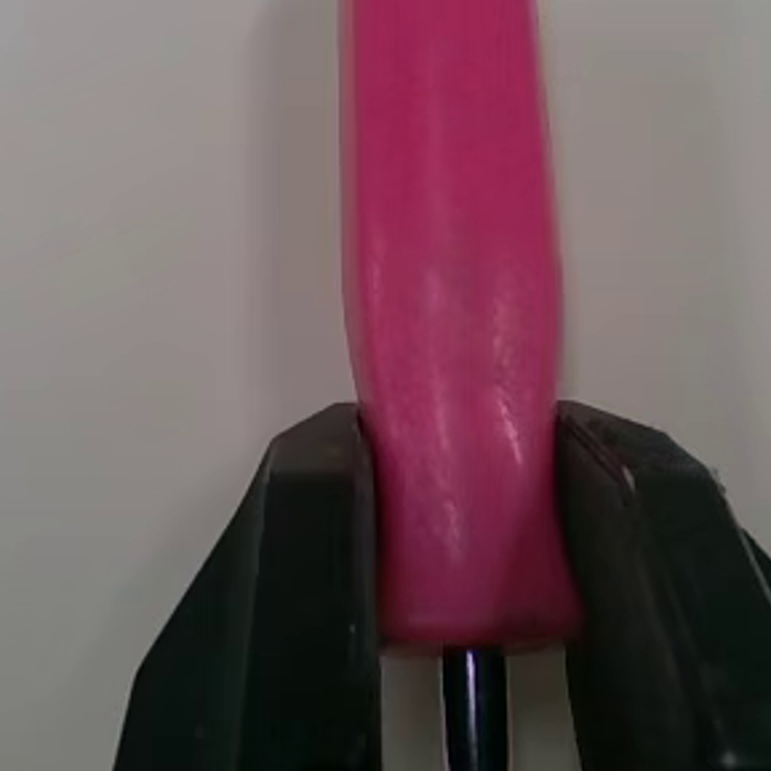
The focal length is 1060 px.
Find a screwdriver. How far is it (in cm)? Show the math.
Pixel: (438, 177)
Endpoints: (359, 402), (553, 391)
Span in pixels = sqrt((553 - 359)^2 + (402 - 391)^2) = 194 px
True span: about 1.6 cm
Distance from the camera = focal length * true span / span in pixels = 1060 * 1.6 / 194 = 8.7 cm
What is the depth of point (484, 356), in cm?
8.7
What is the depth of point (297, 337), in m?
0.113
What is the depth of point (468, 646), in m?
0.082
